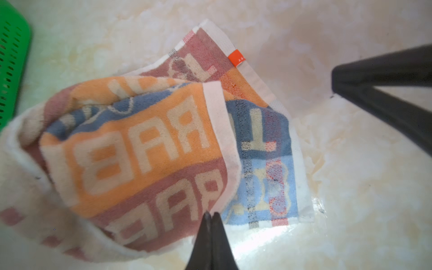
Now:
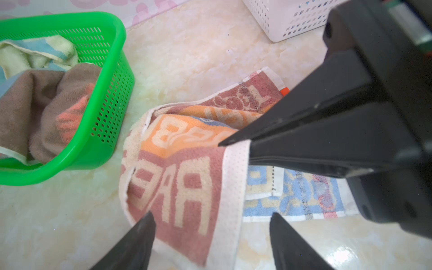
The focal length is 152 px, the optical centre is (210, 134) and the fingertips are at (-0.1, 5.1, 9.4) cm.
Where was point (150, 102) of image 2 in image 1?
[57, 67]
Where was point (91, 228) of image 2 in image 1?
out of view
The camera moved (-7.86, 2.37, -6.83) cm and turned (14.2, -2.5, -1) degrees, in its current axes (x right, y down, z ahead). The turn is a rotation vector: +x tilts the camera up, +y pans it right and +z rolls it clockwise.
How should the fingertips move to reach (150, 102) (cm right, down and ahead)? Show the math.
Same point in image 1: (57, 67)
Lens distortion: small
With the camera's turn undone = (57, 67) rotated by (-14.2, 2.5, 1) degrees = (81, 108)
Parallax in x = 81 - 150 = -69 px
Pixels from centre = 81 - 210 = -129 px
Depth = (focal length * move right - pixels from centre * move ahead) / parallax = (152 * (-7.86) - (-129) * (-6.83)) / (-69) = (-1194.72 - 881.07) / (-69) = -2075.79 / (-69) = 30.1 cm
Right of the camera ~ -11.9 cm
Down from the camera ~ -5.9 cm
From the fingertips = (right, down, depth) - fingertips = (-11.9, -5.9, 30.1) - (-0.1, 5.1, 9.4) = (-11.8, -11.0, 20.7) cm
Between the fingers? no
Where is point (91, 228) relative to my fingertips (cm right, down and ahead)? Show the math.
Same point in image 1: out of view, so can't triangulate
Depth by eye ~ 22.4 cm
Right of the camera ~ -17.7 cm
Down from the camera ~ 13.1 cm
From the fingertips = (right, down, depth) - fingertips = (-17.7, 13.1, 22.4) - (-0.1, 5.1, 9.4) = (-17.6, 8.0, 13.0) cm
Between the fingers? no
